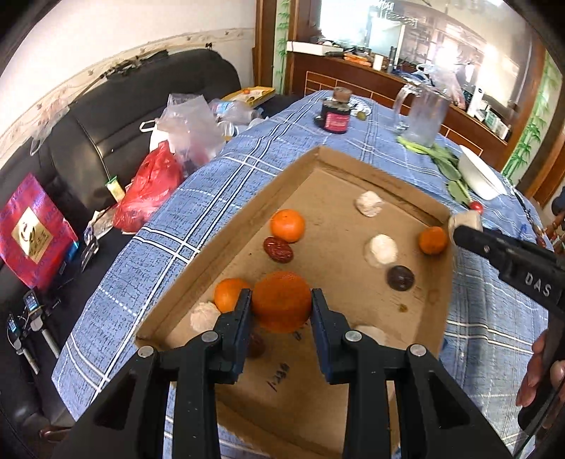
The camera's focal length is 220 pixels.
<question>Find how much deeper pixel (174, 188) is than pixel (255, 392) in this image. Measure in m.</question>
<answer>0.433</answer>
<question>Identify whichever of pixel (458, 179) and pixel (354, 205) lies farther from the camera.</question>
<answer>pixel (458, 179)</answer>
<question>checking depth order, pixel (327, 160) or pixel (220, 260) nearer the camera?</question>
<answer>pixel (220, 260)</answer>
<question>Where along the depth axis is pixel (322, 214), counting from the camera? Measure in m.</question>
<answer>0.243</answer>
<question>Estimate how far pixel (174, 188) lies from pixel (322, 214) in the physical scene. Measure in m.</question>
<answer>0.498</answer>
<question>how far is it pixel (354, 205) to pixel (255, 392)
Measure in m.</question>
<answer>0.228</answer>
